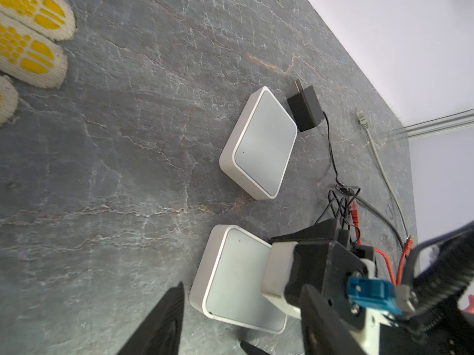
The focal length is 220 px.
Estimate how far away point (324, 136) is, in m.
0.360
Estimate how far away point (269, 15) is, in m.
0.306
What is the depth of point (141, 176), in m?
0.170
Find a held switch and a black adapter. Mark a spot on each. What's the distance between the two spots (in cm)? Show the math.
Held switch: at (233, 273), depth ≈ 18.4 cm
Black adapter: at (306, 107), depth ≈ 29.4 cm
Difference across the image ≈ 19.0 cm
Depth difference = 29.4 - 18.4 = 11.0 cm
Distance = √(difference across the image² + depth difference²) = √(19.0² + 11.0²) = 22.0 cm
